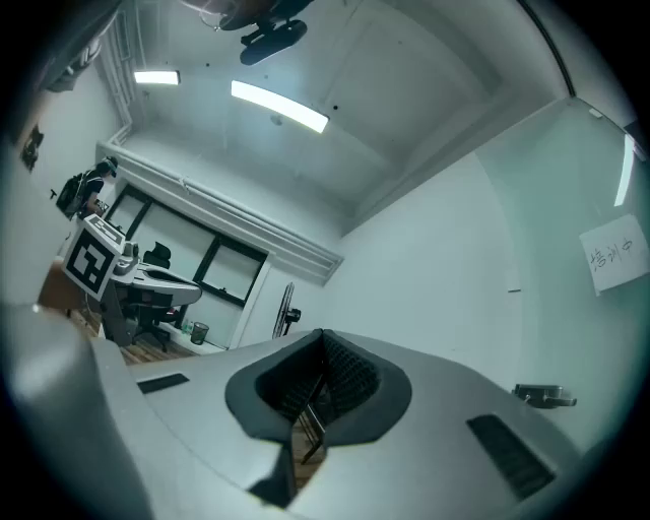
| depth margin the spot at (280, 244) over the spot at (390, 245) | 1.0 m |
| the spot at (253, 226) z distance from camera | 2.2 m |
| depth of the spot at (378, 242) | 1.6 m |
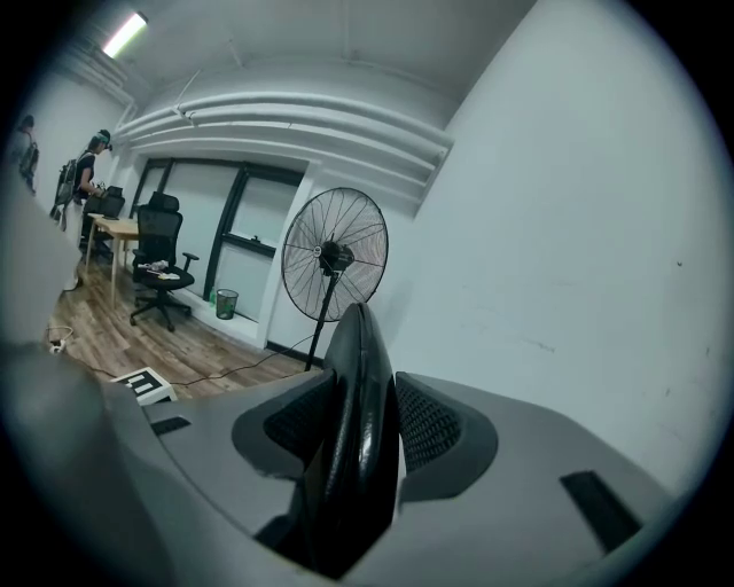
| depth margin the spot at (234, 366) over the spot at (517, 209) | 0.8 m |
| the spot at (397, 354) z distance from camera | 0.8 m |
| depth of the spot at (366, 133) | 1.0 m |
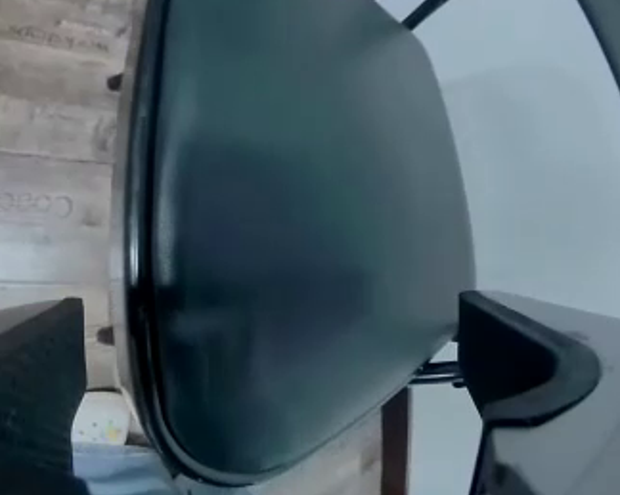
| the spot at (416, 228) z distance from camera | 0.2 m |
| depth of the spot at (360, 85) | 0.2 m |
